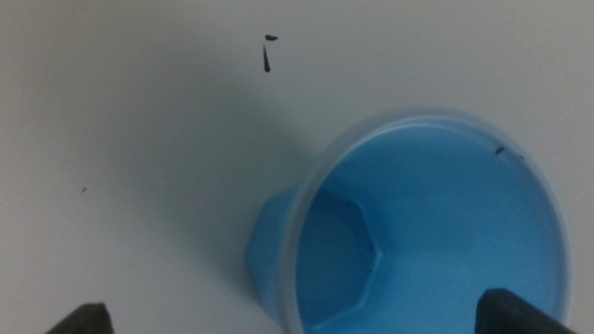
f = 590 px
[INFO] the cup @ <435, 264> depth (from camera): 7 in.
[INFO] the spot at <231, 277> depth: 8 in.
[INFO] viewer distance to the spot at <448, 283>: 7 in.
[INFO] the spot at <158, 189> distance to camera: 7 in.
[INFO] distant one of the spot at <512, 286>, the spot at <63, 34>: The spot at <63, 34>.
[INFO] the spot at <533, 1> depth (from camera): 10 in.
